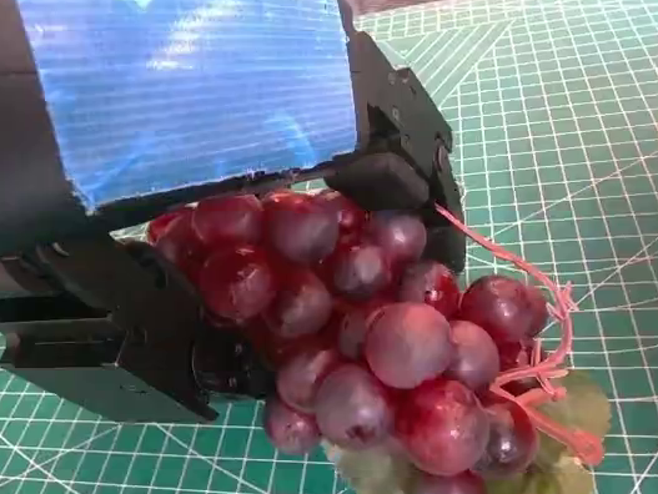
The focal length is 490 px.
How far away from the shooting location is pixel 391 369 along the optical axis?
3.64 inches

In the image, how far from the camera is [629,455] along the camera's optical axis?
117 millimetres

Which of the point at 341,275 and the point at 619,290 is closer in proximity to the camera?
the point at 341,275

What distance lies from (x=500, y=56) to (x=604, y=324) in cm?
17.6

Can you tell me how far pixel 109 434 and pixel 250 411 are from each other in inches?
1.96

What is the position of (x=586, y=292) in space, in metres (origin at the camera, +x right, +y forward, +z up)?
(0.082, 0.152, -0.015)

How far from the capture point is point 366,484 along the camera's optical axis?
0.386 feet

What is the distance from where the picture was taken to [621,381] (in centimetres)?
13.0

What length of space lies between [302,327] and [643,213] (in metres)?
0.136

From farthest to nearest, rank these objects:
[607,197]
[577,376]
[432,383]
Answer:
[607,197], [577,376], [432,383]

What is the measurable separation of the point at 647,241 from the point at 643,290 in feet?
0.069

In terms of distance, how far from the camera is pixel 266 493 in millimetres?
137

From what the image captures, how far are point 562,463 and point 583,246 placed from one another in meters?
0.082

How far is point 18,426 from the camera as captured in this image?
0.582 feet

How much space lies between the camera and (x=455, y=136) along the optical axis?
0.225m

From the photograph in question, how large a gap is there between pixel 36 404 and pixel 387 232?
153 mm

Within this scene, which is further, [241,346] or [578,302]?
[578,302]

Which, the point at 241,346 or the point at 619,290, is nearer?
the point at 241,346

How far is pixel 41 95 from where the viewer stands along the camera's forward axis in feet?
0.159

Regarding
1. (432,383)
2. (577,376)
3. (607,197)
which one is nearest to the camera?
(432,383)

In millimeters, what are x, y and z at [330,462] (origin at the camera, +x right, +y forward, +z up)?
(0, 137, -61)

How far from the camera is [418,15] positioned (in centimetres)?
32.4

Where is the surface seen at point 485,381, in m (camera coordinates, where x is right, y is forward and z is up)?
(0.032, 0.098, -0.028)
